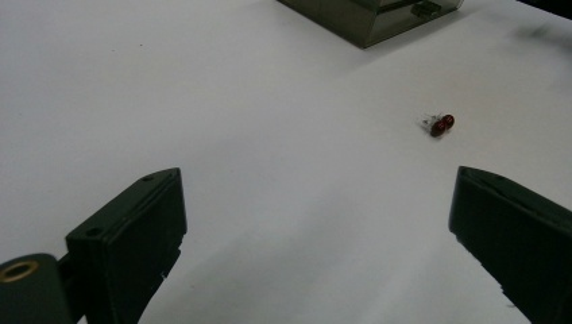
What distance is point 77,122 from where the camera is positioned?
0.550 feet

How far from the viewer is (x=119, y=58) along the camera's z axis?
0.214 meters

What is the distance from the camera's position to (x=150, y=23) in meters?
0.254

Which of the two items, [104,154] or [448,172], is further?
[448,172]

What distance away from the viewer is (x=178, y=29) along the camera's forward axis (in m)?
0.254

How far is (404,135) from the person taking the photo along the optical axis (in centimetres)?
20.2

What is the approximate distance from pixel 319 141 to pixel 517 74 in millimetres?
248

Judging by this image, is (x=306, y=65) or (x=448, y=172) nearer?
(x=448, y=172)

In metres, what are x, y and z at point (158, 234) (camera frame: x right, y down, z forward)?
(-0.034, 0.019, 0.077)

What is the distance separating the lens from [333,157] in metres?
0.178

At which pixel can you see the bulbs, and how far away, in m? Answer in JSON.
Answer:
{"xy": [443, 124], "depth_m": 0.203}

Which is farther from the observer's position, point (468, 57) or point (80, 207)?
point (468, 57)

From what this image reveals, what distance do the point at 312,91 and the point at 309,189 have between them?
0.092 metres

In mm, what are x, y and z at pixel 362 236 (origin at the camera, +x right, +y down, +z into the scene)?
(38, 37, 145)

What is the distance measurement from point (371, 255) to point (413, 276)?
0.021 metres

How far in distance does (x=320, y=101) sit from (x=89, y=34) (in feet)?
0.621

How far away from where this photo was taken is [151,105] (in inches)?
7.31

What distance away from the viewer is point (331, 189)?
6.37 inches
